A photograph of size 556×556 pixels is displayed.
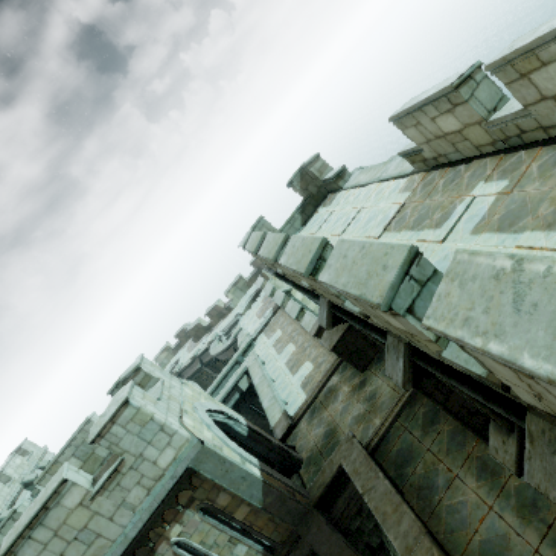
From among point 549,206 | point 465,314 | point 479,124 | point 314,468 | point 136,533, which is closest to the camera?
point 465,314

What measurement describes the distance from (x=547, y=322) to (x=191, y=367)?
147ft

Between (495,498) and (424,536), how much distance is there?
1.58m

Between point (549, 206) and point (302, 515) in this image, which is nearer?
point (549, 206)

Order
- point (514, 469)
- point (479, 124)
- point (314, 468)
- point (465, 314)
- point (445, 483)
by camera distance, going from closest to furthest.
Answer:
1. point (465, 314)
2. point (514, 469)
3. point (479, 124)
4. point (445, 483)
5. point (314, 468)

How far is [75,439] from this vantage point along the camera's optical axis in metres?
15.6

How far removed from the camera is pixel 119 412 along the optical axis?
40.3 ft

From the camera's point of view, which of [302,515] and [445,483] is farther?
[302,515]

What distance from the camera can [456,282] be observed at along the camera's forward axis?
3230 millimetres

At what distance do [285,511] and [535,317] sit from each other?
12.3 m

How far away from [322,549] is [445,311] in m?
11.7

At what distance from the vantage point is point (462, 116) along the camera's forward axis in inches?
280

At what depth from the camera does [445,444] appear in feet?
37.3

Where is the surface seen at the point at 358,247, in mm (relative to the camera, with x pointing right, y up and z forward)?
(943, 358, 5451)

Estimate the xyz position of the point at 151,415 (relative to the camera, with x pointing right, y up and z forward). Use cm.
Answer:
(-285, -317, 1240)

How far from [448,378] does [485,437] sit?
250 inches

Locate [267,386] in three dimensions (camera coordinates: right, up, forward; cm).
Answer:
(-30, -491, 2333)

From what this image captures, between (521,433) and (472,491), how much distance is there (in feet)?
14.7

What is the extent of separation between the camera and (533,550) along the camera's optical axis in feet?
26.2

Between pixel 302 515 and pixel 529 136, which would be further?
pixel 302 515

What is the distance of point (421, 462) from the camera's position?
38.5 ft

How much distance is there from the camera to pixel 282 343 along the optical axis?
2763 centimetres

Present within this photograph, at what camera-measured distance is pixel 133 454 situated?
12424mm
